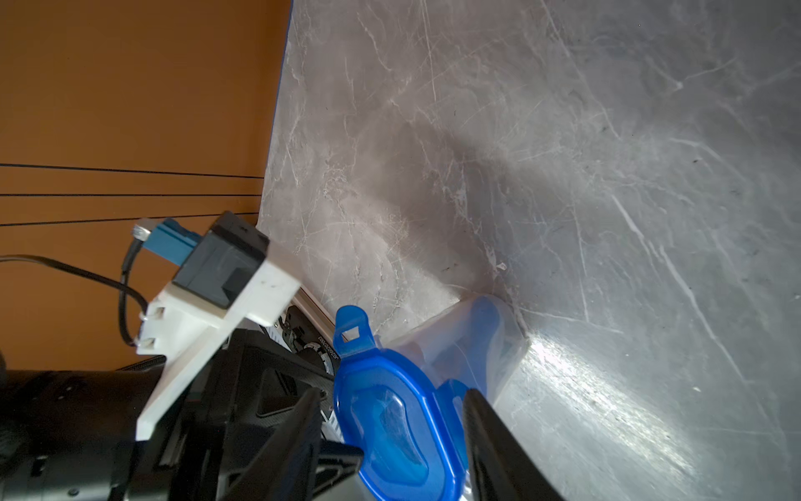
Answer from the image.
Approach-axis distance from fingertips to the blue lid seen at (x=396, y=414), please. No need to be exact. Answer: Estimated 3 centimeters.
